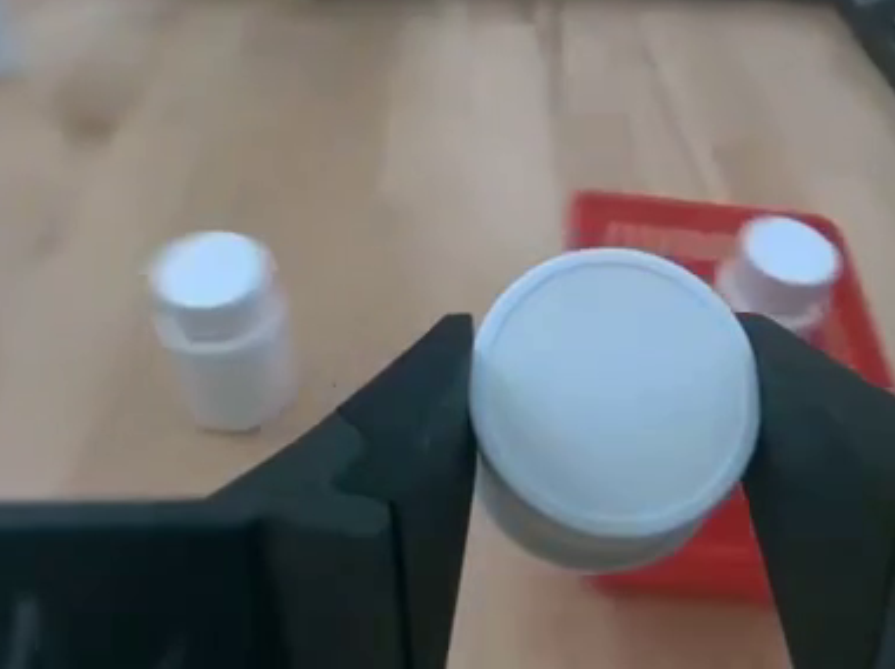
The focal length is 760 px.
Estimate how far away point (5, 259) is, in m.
0.337
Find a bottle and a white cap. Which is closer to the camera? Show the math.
Bottle: pixel (224, 313), depth ≈ 24.3 cm
White cap: pixel (614, 383), depth ≈ 9.2 cm
Depths: 9.2 < 24.3
Closer to the camera: white cap
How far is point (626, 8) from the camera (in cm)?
57.0
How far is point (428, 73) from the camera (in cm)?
48.0
